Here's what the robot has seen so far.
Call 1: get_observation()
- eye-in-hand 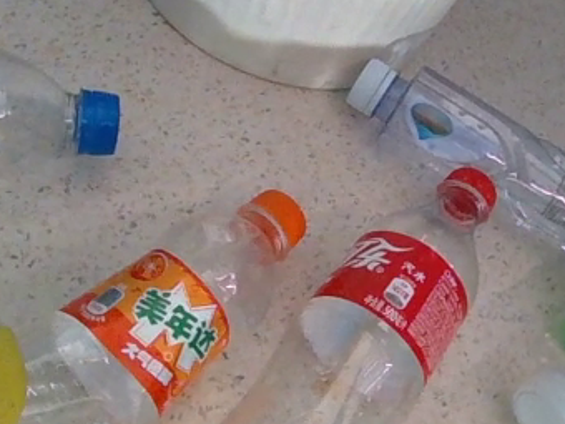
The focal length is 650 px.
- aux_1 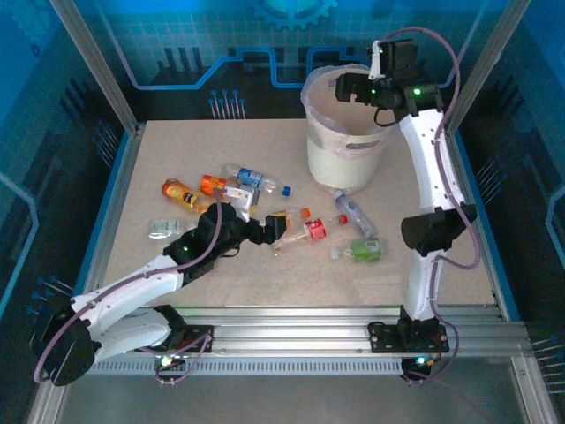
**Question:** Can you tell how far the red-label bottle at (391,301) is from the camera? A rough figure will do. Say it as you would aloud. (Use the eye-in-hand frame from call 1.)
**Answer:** twenty-six centimetres

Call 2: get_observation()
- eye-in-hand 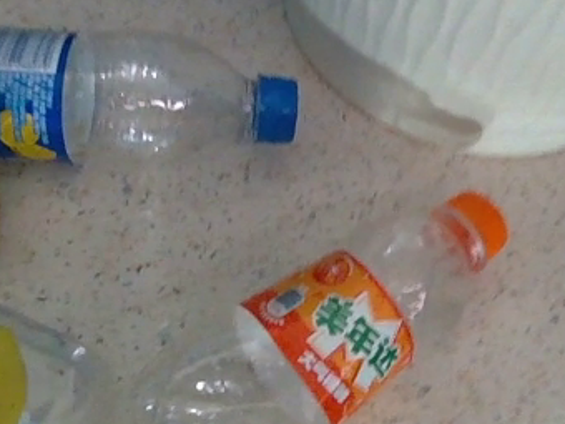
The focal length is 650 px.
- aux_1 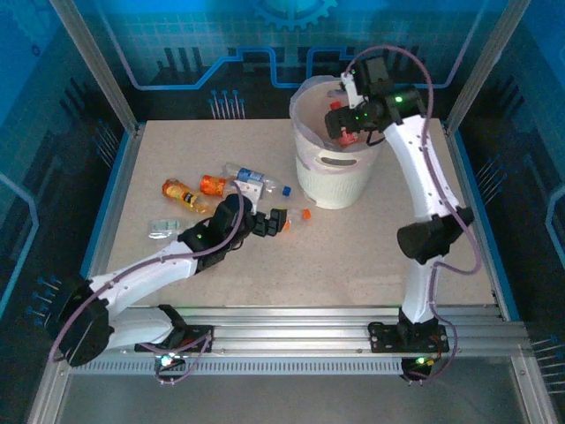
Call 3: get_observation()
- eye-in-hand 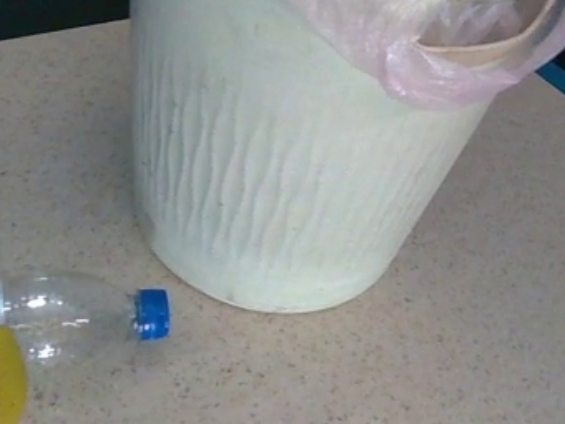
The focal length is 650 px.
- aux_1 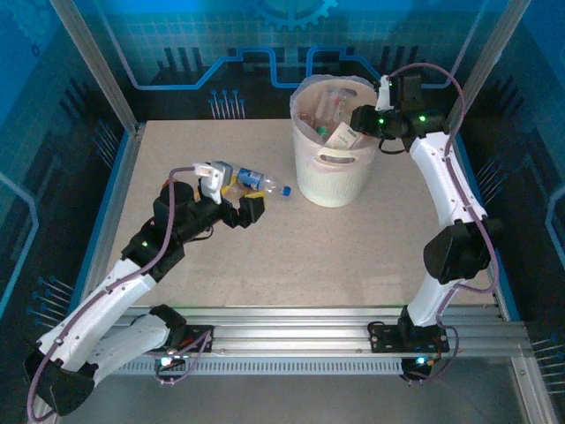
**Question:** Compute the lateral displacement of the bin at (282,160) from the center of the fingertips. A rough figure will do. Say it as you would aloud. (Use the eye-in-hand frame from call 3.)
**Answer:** left three centimetres

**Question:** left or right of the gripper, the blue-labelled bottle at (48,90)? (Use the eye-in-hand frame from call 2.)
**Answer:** left

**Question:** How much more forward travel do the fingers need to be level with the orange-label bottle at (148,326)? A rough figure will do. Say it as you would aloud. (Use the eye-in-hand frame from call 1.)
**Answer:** ten centimetres

